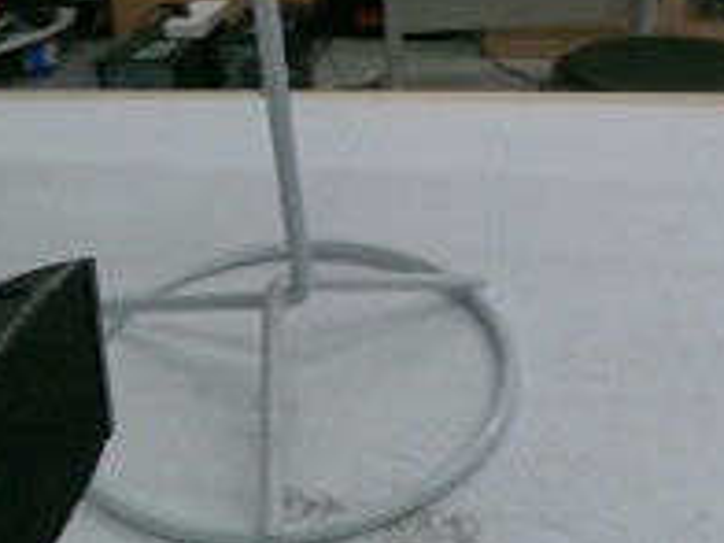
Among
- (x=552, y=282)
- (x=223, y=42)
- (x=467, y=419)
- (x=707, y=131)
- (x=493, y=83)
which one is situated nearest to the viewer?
(x=467, y=419)

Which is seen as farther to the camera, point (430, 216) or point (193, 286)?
point (430, 216)

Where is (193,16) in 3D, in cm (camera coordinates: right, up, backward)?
(-36.7, 55.6, -174.1)

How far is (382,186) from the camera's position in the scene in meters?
0.349

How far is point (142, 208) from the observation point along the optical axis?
345 mm

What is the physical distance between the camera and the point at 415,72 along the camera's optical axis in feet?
8.336

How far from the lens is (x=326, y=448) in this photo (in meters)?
0.216

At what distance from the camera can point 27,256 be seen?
314 mm

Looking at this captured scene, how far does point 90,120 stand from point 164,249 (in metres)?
0.169

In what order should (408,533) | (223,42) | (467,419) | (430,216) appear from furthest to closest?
(223,42)
(430,216)
(467,419)
(408,533)

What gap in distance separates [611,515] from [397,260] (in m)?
0.124

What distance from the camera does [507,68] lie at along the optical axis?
2529 mm

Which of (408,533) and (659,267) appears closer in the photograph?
(408,533)

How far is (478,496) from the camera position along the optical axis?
19.9 cm

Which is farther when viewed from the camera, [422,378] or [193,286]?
[193,286]

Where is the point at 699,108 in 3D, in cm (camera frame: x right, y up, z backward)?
(16.8, 8.1, -40.2)

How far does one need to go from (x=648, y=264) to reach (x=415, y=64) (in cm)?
244.0

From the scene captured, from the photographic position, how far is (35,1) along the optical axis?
2837 mm

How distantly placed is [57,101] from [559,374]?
0.366 meters

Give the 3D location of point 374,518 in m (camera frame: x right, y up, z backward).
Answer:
(0.003, -0.059, -0.192)

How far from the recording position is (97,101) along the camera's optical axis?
1.556 ft

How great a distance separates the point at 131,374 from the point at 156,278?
55 millimetres
